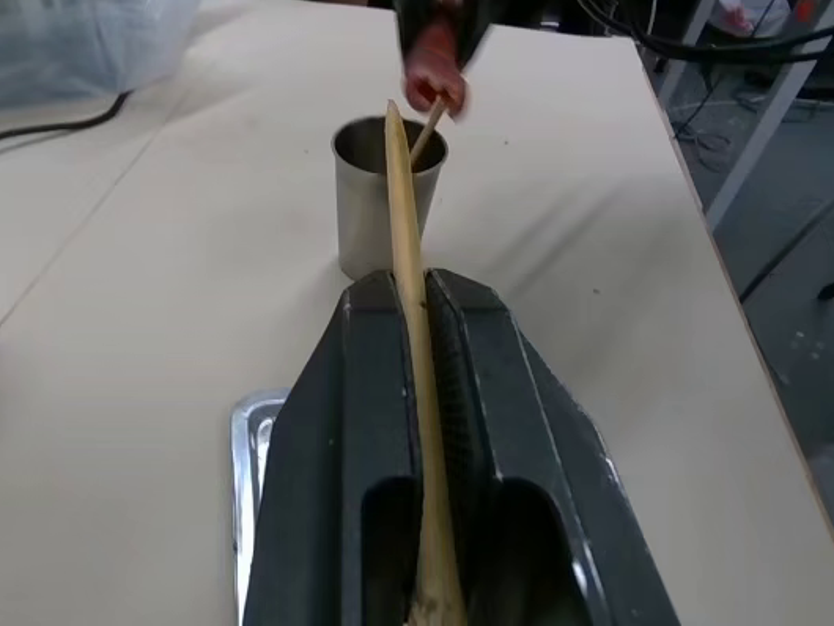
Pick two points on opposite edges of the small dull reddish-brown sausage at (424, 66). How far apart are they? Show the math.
Actual size ~ 1.6 cm
Edges: (405, 66), (457, 66)
Size in pixels = 457 - 405 = 52 px
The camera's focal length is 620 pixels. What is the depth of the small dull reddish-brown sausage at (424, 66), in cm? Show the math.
Depth = focal length * actual size / size in pixels = 620 * 1.6 / 52 = 19.1 cm
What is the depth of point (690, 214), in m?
0.433
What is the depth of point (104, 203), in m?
0.411
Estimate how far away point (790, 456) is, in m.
0.282
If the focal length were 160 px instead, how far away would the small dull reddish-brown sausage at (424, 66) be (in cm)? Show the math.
Depth = focal length * actual size / size in pixels = 160 * 1.6 / 52 = 4.9 cm
